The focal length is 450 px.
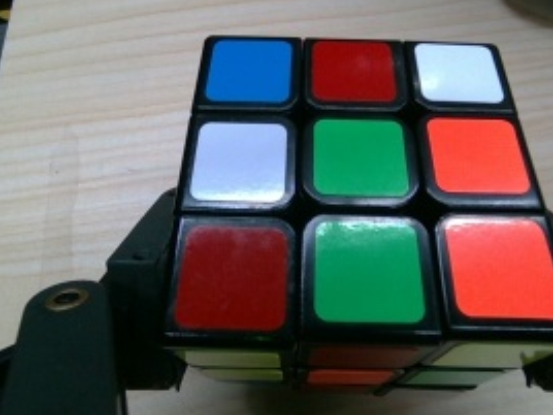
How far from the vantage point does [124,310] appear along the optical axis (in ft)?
0.231

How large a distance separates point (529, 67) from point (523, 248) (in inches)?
5.19

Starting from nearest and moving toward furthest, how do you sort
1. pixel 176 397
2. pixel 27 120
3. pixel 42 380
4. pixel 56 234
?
pixel 42 380, pixel 176 397, pixel 56 234, pixel 27 120

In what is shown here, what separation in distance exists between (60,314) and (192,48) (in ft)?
0.446

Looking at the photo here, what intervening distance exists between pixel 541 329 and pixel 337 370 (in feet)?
0.104

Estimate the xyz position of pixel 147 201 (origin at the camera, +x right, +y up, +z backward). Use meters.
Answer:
(-0.041, 0.002, -0.146)

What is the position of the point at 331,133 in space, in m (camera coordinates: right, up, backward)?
(0.008, 0.011, -0.068)

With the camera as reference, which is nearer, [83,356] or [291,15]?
[83,356]

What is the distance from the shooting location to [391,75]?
0.235 feet

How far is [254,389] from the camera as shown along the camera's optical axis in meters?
0.118

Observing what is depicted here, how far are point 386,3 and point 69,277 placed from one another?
0.514 feet

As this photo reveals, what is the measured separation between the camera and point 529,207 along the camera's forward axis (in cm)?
6.1

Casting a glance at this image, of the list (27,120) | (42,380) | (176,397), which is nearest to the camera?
(42,380)

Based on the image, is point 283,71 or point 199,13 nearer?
point 283,71

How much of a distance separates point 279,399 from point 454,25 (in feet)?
0.496

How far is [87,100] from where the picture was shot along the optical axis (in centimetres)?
16.7

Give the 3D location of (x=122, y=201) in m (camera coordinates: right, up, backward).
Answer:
(-0.049, 0.002, -0.147)

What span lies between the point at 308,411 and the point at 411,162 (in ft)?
0.257

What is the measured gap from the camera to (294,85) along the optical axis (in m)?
0.072

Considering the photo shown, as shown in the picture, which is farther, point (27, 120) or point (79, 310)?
point (27, 120)

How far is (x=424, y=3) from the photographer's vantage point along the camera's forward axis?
178mm

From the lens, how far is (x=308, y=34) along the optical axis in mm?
175

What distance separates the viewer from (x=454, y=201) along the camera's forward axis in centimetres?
6.2
